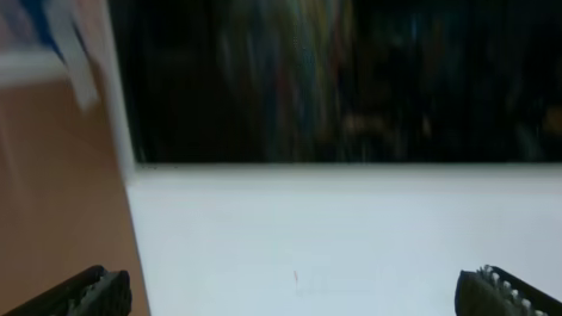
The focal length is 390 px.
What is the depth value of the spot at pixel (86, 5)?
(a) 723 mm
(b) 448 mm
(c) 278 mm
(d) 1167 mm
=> a
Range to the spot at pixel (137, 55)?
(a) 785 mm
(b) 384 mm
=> a
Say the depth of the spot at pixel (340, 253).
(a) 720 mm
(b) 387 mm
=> a
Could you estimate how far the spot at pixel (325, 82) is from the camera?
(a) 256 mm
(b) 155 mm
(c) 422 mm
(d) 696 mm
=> d
